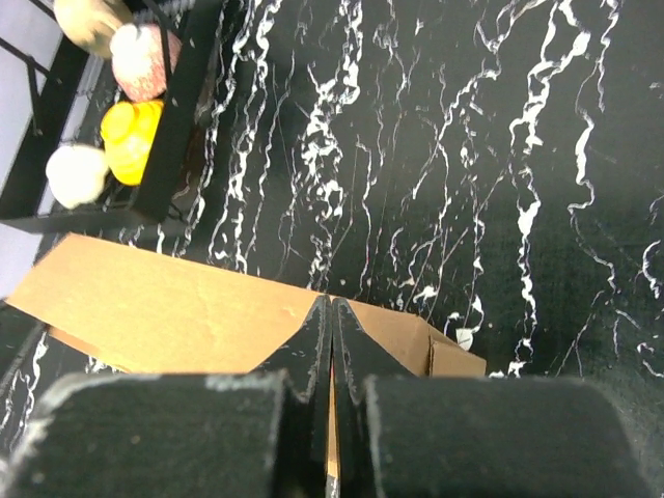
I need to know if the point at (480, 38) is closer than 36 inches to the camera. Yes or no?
Yes.
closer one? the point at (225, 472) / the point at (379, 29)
The point at (225, 472).
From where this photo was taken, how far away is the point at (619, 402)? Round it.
Around 11 inches.
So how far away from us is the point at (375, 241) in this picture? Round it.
Around 15 inches.
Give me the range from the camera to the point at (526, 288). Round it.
Around 12 inches.
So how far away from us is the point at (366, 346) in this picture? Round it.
Around 4 inches.
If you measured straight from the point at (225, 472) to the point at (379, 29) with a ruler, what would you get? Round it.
Around 20 inches.
